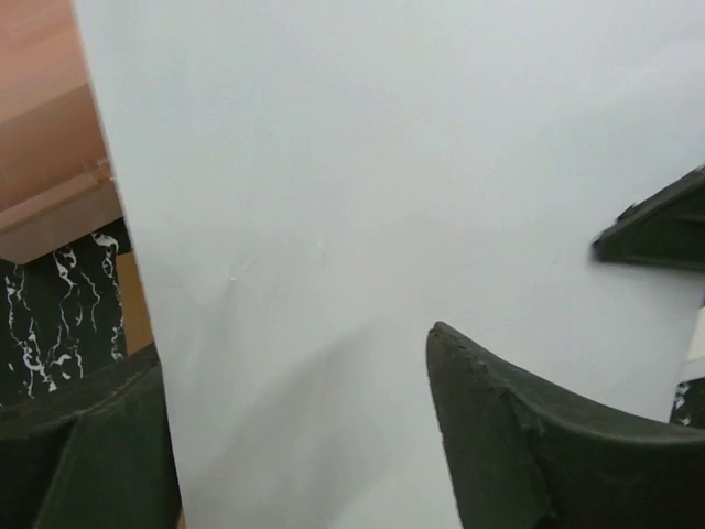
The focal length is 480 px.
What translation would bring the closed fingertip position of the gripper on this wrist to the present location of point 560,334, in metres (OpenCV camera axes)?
(0.110, 0.014, 0.084)

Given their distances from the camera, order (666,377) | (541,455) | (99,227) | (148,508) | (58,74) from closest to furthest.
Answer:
(541,455)
(148,508)
(666,377)
(58,74)
(99,227)

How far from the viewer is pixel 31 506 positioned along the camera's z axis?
0.057 metres

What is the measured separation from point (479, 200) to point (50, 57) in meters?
0.424

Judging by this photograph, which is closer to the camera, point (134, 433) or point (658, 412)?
point (134, 433)

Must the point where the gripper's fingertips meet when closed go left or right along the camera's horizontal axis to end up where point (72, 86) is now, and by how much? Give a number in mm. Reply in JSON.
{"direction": "left", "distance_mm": 241}

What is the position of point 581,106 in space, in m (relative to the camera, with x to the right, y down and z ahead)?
(0.105, -0.073, 0.224)

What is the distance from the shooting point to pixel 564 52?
219 mm

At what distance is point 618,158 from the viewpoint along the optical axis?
9.01 inches

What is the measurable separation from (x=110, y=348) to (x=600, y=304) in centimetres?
50.6

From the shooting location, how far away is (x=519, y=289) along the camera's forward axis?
0.742 ft

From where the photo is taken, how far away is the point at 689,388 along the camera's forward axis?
52.4cm

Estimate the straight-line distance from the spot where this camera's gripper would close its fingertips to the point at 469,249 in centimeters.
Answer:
9.8

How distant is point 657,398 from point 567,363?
0.057m

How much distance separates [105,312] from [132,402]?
52.8 cm

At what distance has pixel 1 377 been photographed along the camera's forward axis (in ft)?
1.713

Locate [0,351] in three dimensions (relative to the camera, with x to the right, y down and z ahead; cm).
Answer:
(-41.6, 10.2, 53.2)

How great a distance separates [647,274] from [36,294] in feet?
2.028

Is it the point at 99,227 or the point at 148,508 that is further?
the point at 99,227

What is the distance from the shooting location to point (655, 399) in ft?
0.820

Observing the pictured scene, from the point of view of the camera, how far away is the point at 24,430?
0.200 ft

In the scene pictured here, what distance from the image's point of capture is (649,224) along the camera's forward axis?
22.4 centimetres

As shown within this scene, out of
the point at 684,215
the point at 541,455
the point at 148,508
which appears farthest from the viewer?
the point at 684,215

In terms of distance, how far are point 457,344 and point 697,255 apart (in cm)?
16.9

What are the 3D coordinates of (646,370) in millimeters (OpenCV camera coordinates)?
(148, 54, 246)

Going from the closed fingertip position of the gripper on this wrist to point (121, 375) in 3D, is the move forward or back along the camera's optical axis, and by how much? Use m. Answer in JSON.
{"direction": "back", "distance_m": 0.056}

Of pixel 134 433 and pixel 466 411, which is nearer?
pixel 134 433
